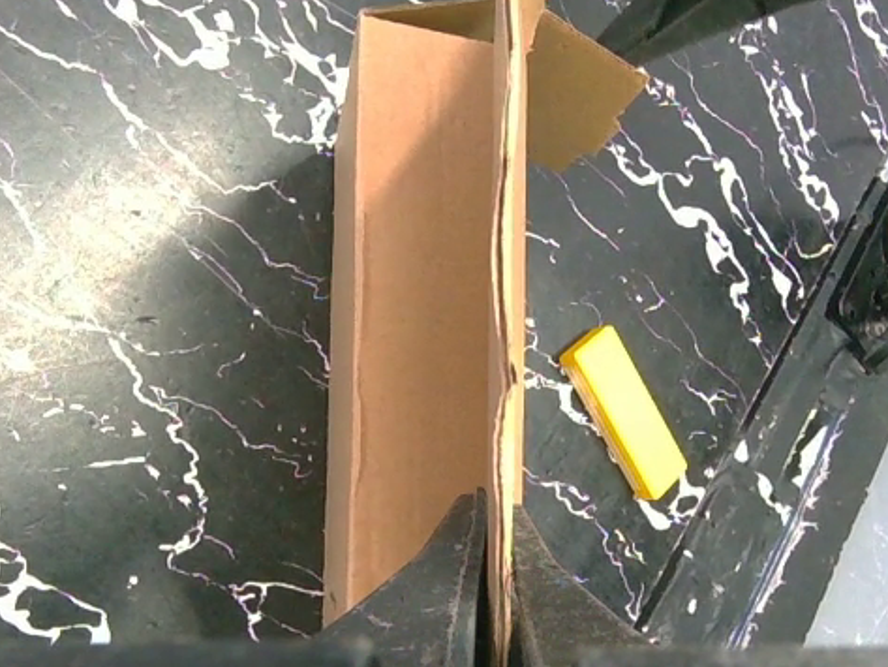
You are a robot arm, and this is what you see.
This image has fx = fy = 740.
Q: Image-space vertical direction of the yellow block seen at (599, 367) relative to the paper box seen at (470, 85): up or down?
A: down
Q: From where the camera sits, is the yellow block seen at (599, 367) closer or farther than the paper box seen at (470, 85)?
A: farther
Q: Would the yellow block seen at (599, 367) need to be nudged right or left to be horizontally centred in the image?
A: left
